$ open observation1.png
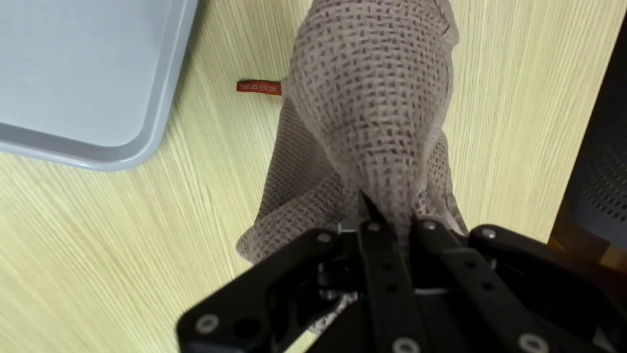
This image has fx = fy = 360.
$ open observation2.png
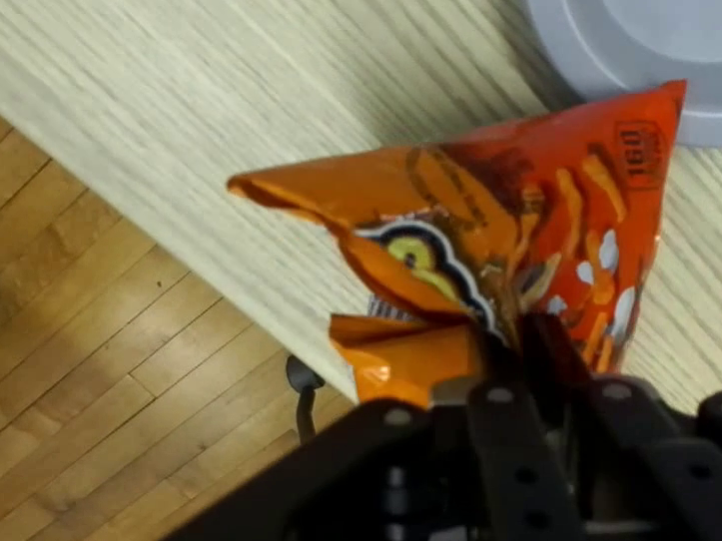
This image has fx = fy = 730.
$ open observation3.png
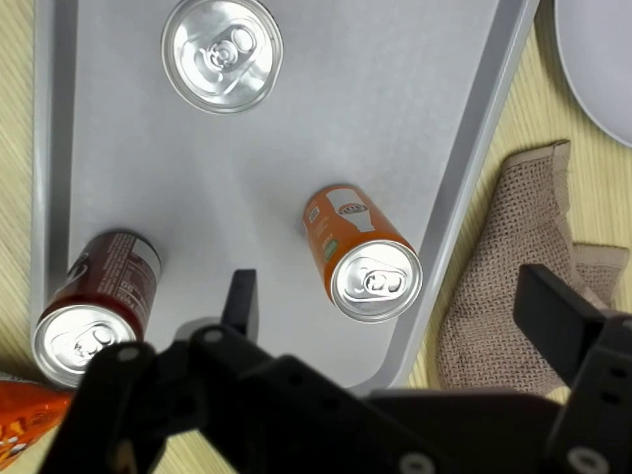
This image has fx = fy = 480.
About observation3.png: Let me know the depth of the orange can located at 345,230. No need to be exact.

about 284 mm

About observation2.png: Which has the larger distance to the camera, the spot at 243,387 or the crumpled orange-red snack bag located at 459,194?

the spot at 243,387

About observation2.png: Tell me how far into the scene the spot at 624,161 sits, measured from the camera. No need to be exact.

about 165 mm

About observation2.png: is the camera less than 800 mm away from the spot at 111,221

no

